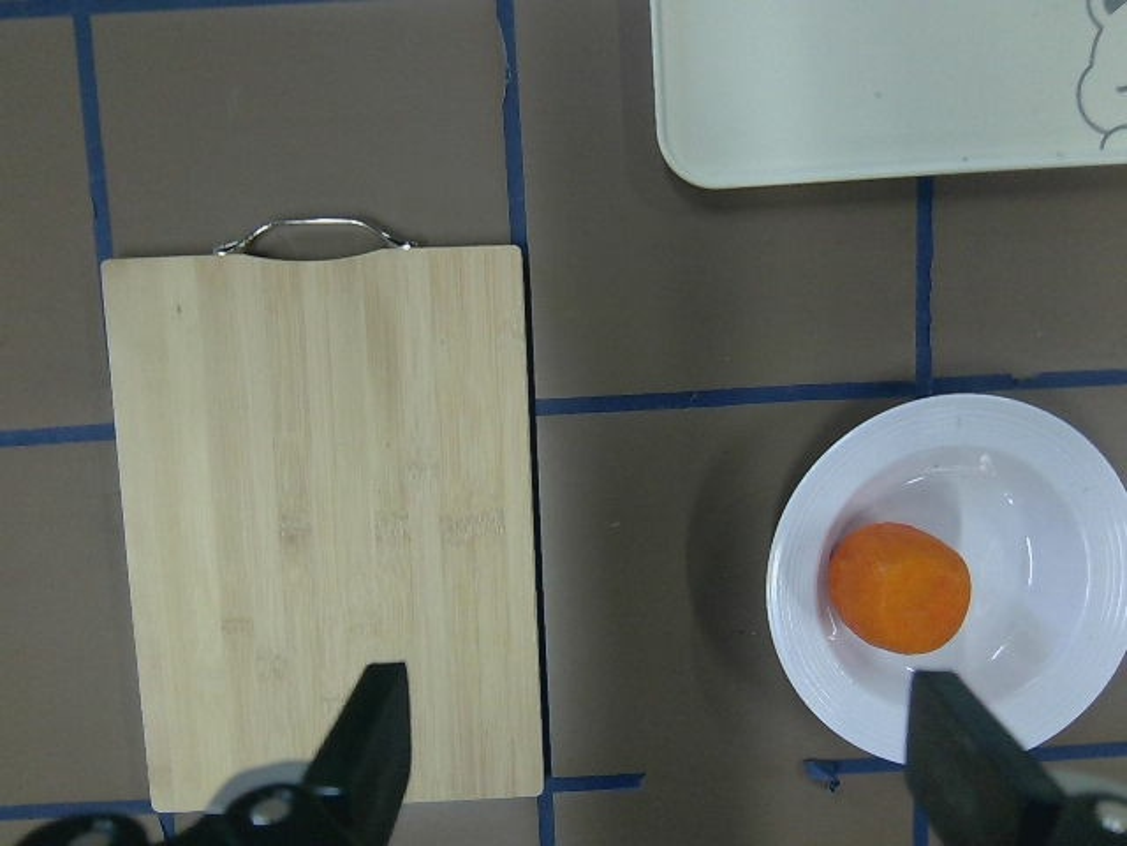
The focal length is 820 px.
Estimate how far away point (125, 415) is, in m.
0.483
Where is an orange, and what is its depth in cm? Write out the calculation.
Location: (898, 580)
Edges: (878, 645), (916, 530)
Span in pixels = sqrt((916 - 878)^2 + (645 - 530)^2) = 121 px
Real span ≈ 6.8 cm
Distance from the camera = focal length * real span / span in pixels = 820 * 6.8 / 121 = 46.1 cm
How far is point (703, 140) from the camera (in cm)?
47.8
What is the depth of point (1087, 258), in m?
0.492
